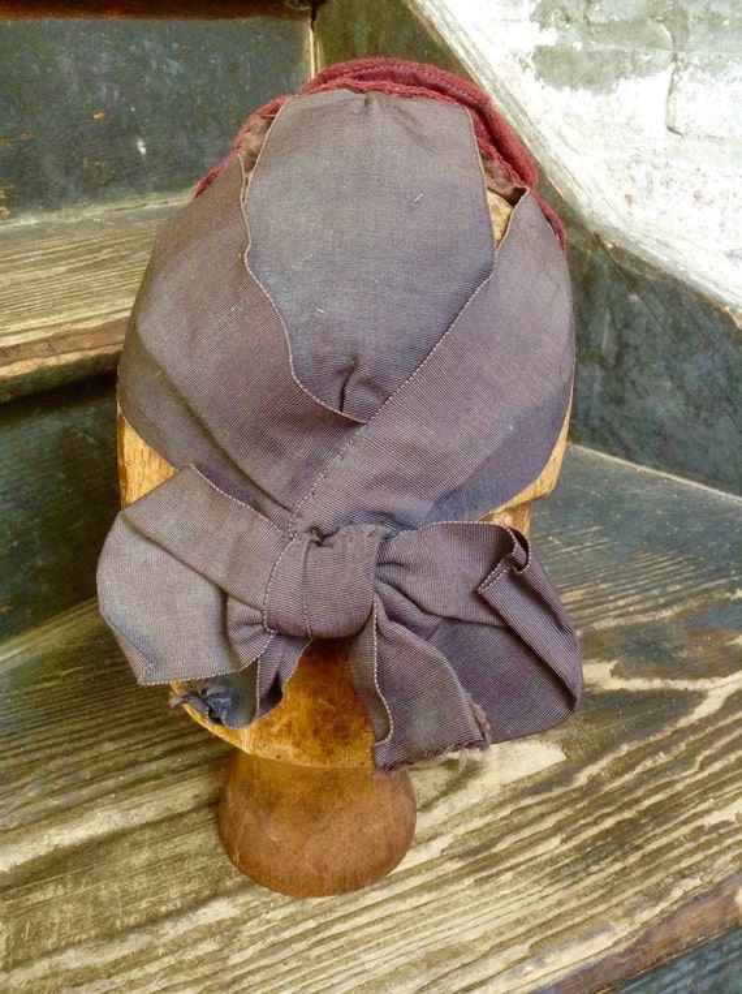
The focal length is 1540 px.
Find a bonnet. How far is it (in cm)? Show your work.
Pixel: (353, 420)
Endpoints: (369, 60), (374, 758)
Span in pixels = √((374 - 369)² + (758 - 60)²) = 698 px
Real span ≈ 22.9 cm
Depth = focal length × real span / span in pixels = 1540 × 22.9 / 698 = 50.5 cm
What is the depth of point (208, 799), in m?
0.68
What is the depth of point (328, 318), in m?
0.50
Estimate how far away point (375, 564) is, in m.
0.48
